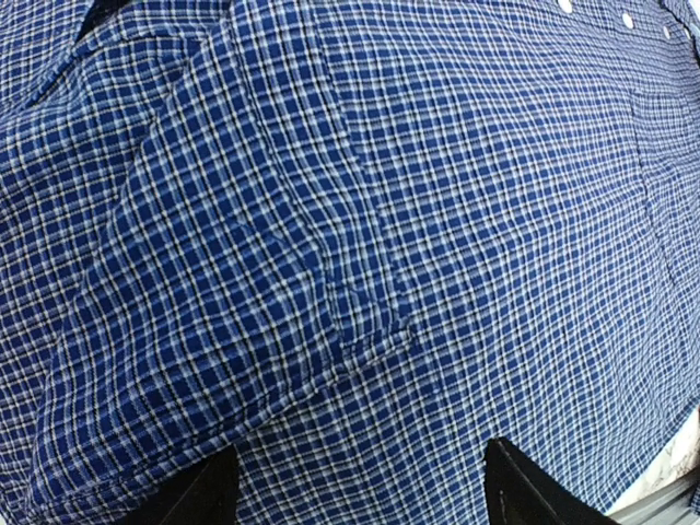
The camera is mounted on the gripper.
how far away is point column 140, row 61 from the camera in this shot
Answer:
8.5 centimeters
Work out how far point column 57, row 95 is from the camera's viewpoint.
Answer:
7.8 centimeters
Compute the depth of point column 446, row 147 in camera coordinates.
Answer:
11.9 centimeters
For this image, is the camera closer to point column 177, row 265 or not, when compared with point column 592, row 331? (yes/no)
Answer:
Yes
